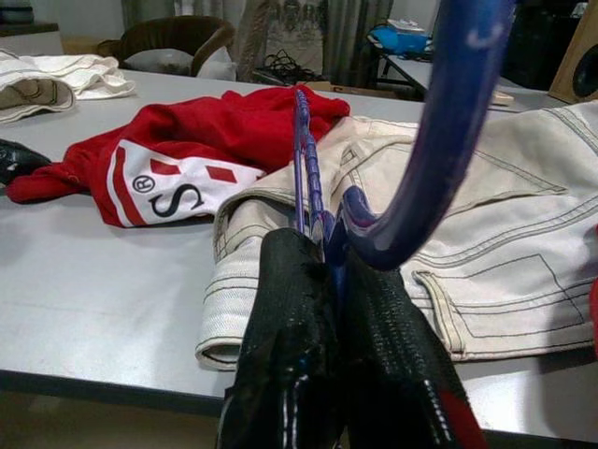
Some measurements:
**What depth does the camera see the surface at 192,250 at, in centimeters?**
26 centimeters

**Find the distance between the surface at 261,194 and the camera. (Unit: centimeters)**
25 centimeters

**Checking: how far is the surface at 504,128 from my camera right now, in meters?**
0.34 meters

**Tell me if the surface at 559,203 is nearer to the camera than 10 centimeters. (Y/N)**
N

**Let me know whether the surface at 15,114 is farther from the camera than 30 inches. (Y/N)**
N

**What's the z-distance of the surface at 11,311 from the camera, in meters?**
0.20 meters

